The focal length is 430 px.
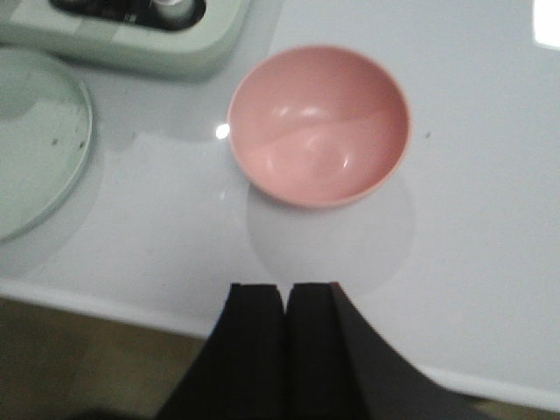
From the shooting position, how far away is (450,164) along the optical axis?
364mm

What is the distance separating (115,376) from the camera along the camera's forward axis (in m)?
1.05

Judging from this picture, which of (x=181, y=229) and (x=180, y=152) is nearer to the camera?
(x=181, y=229)

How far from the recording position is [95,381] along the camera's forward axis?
105.2cm

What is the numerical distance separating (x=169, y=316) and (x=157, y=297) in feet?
0.06

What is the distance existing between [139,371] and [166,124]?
86.4cm

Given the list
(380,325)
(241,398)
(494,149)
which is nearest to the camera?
(241,398)

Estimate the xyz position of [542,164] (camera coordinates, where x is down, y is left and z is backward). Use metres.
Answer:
(-0.031, -0.217, -0.362)

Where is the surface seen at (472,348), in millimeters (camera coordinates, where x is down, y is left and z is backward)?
(104, -133, -304)

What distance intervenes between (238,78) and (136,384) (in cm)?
90.5

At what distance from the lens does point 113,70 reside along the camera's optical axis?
1.341 ft

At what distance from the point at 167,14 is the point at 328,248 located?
0.23 m

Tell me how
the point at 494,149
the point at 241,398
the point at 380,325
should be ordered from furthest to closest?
the point at 494,149, the point at 380,325, the point at 241,398

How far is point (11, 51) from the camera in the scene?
1.266 feet

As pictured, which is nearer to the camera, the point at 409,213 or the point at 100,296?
the point at 100,296

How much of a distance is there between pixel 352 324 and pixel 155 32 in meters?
0.33

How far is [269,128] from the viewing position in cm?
35.4

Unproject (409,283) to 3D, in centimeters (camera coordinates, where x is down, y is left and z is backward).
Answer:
(6.3, -9.5, -32.4)

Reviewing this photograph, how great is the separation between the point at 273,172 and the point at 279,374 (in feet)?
0.89

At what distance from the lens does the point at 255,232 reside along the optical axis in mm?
344

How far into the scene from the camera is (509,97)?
1.281 ft

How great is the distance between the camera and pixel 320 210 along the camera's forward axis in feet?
1.15

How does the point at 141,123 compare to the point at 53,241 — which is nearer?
the point at 53,241
